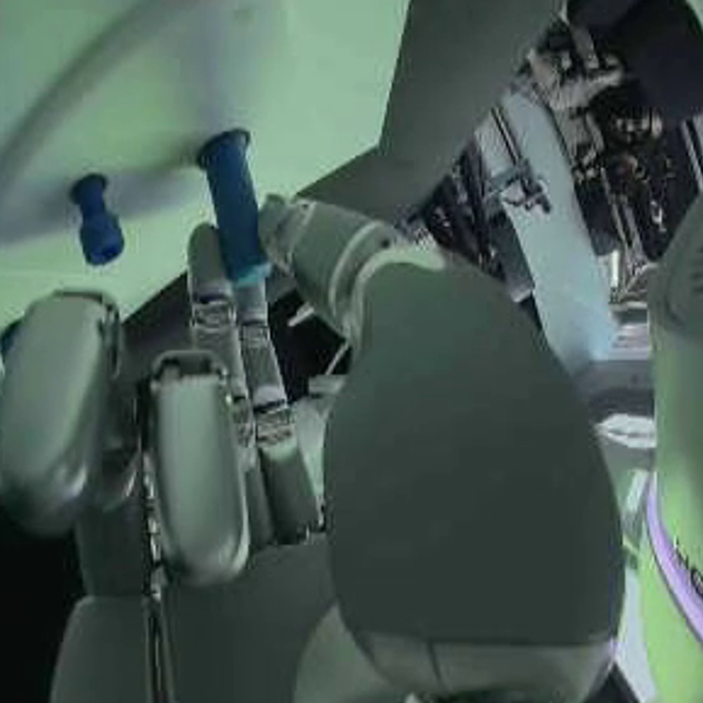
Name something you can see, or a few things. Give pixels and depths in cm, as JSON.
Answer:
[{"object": "blue peg", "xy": [232, 195], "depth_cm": 10.9}]

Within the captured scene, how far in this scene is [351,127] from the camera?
16.4 centimetres

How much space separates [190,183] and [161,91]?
0.169ft

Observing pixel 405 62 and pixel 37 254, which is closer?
pixel 37 254

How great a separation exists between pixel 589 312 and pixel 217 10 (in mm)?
3124

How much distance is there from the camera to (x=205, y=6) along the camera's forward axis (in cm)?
5.4

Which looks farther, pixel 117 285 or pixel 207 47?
pixel 117 285

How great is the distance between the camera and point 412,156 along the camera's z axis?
0.908 ft

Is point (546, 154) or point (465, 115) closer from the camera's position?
point (465, 115)

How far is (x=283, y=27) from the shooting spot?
0.249 feet

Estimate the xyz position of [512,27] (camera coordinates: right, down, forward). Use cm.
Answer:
(9.1, -14.1, 13.6)

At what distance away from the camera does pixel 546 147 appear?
2.125 metres

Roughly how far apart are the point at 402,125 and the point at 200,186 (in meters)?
0.139

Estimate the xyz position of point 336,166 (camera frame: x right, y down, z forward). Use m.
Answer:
(-0.009, -0.097, 0.203)

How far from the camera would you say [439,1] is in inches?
3.79

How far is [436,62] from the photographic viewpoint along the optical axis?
0.141 meters

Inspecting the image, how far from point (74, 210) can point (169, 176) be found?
36 millimetres

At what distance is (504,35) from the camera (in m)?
0.141
